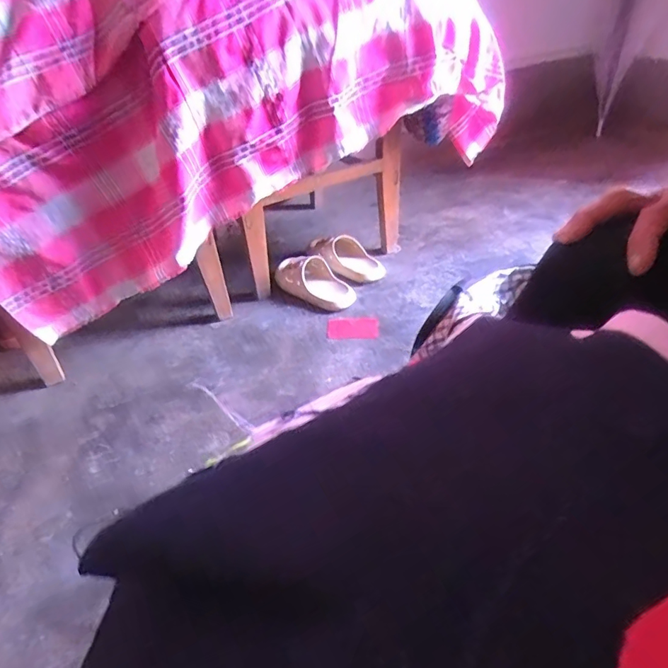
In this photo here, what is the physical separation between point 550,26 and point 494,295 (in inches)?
51.61

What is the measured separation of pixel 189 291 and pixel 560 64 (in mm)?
1439

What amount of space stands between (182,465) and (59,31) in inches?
25.77

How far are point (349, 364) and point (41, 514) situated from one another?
1.765ft

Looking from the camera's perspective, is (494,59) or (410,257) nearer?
(494,59)

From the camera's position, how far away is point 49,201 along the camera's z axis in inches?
29.61

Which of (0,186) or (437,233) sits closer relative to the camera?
(0,186)

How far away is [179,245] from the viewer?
32.02 inches

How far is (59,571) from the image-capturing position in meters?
0.64

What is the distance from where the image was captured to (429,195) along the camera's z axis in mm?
1452

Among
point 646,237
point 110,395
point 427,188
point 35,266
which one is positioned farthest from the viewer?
point 427,188

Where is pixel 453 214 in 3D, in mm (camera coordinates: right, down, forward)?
(330, -328, 1348)

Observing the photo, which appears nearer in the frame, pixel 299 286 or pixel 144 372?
pixel 144 372

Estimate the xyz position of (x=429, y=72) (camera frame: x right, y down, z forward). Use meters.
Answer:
(0.164, -0.446, 0.835)

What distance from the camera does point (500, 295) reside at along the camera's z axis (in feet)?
2.59

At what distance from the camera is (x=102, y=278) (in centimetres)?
84.1

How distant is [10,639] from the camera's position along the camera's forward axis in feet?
1.92

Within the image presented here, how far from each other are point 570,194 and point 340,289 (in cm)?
76.6

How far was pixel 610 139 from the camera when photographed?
1.68 m

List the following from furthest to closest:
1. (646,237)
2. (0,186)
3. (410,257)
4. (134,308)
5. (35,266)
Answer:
(410,257) → (134,308) → (35,266) → (0,186) → (646,237)

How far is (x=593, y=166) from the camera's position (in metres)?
1.66

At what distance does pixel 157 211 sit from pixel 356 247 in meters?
0.51

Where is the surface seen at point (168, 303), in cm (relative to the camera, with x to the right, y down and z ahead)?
(-37.8, -6.8, 111.4)
